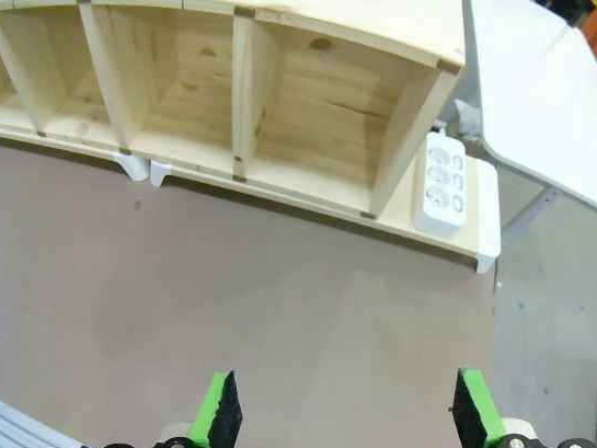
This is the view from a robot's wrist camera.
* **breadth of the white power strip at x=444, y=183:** 8 centimeters
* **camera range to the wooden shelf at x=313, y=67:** 54 centimeters
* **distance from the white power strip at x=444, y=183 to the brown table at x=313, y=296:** 26 centimeters
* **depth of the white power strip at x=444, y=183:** 57 centimeters
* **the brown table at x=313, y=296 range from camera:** 56 centimeters
